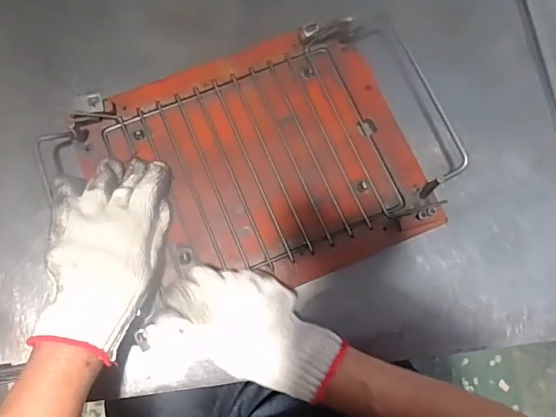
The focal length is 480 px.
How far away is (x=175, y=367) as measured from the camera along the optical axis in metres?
0.423

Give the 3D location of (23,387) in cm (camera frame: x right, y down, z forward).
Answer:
(-17.5, 12.3, 31.9)

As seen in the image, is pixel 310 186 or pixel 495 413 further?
pixel 310 186

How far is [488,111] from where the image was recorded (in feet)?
1.636

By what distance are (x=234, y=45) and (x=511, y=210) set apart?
32.3 centimetres

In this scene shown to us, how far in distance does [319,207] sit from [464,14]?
273 mm

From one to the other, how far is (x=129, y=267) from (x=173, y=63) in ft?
0.753

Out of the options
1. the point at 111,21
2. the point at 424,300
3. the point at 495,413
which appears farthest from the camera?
the point at 111,21

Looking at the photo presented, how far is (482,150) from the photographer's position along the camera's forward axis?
49.5 cm

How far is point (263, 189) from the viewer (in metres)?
0.458

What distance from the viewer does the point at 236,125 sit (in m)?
0.470

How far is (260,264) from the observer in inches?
17.34

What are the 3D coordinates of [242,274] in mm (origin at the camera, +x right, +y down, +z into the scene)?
(-29, 55, 394)

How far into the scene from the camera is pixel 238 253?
0.441 metres

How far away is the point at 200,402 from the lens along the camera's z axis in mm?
570

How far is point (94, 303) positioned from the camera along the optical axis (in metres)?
0.361

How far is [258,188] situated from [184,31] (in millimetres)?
191

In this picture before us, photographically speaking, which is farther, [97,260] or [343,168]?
[343,168]

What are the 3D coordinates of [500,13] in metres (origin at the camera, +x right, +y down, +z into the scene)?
(0.241, -0.212, 0.530)

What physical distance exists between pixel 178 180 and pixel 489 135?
31.8 cm

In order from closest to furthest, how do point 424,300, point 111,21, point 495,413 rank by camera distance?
1. point 495,413
2. point 424,300
3. point 111,21

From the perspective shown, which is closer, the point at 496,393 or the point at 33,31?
the point at 33,31

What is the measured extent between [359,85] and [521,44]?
0.185 meters
